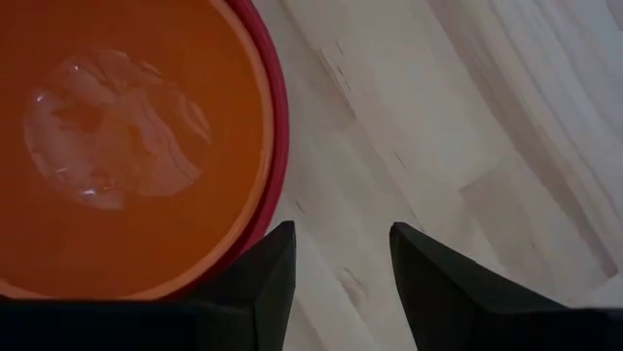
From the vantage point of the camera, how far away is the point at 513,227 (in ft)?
0.967

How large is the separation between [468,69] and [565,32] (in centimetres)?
9.9

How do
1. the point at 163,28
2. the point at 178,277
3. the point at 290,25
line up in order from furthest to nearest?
1. the point at 290,25
2. the point at 163,28
3. the point at 178,277

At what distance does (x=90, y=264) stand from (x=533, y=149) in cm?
37.4

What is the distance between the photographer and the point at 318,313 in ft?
0.952

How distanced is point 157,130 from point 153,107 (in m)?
0.018

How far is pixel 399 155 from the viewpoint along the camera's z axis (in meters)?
0.291

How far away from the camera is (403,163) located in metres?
0.291

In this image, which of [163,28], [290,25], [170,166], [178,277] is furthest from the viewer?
[290,25]

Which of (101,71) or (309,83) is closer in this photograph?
(101,71)

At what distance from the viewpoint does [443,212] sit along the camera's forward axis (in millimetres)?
293

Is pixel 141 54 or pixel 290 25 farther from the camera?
pixel 290 25

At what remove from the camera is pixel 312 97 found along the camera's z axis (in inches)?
11.36

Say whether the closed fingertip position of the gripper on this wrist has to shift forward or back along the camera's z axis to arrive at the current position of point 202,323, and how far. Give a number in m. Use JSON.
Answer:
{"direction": "back", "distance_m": 0.070}

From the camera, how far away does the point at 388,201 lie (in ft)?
0.955

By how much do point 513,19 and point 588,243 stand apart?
0.223 meters

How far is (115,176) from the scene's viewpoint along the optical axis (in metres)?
0.239

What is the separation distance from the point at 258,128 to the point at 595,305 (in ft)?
1.162

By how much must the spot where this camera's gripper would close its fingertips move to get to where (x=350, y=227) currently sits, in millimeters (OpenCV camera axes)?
(25, 28, 181)

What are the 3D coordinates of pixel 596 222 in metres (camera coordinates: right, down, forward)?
(0.270, 0.044, 0.297)

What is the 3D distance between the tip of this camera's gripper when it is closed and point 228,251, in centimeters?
10.4

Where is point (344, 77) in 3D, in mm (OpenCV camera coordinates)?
(29, -91, 289)

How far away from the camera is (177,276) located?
0.623 ft

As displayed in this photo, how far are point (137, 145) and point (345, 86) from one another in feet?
0.595

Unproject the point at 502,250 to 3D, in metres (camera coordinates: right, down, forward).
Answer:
(0.179, 0.069, 0.294)

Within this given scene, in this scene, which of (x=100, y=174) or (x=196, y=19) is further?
(x=100, y=174)

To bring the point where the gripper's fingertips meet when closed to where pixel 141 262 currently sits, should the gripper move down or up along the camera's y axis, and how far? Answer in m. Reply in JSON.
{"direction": "down", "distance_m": 0.037}
